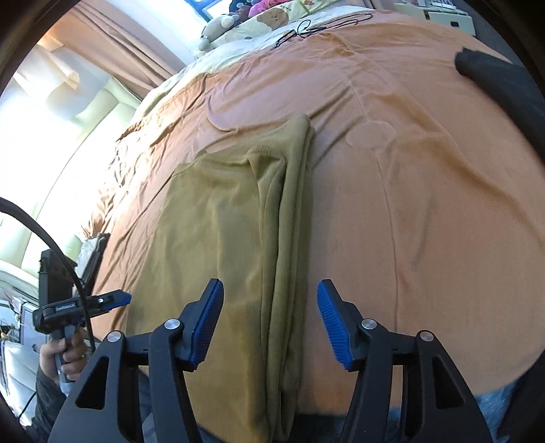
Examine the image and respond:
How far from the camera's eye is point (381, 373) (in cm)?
5.1

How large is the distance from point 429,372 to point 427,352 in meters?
0.011

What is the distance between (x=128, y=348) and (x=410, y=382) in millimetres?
111

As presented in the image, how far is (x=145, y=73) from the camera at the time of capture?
1.140 metres

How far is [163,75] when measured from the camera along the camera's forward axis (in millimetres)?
1194

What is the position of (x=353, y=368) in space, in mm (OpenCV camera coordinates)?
(31, 53, 64)

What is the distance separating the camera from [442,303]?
4.36 inches

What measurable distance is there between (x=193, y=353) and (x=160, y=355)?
0.50 inches

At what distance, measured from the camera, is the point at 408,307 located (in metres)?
0.124

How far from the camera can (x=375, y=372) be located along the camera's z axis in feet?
0.173

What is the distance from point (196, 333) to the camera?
3.01 inches

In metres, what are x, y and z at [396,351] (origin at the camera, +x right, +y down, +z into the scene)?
(0.050, 0.049, 0.064)

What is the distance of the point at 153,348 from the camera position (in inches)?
2.44

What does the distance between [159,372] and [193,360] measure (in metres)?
0.016

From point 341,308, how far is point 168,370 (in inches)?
2.98

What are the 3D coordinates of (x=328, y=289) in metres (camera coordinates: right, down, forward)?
(0.030, 0.033, 0.107)

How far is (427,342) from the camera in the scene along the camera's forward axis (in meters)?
0.061
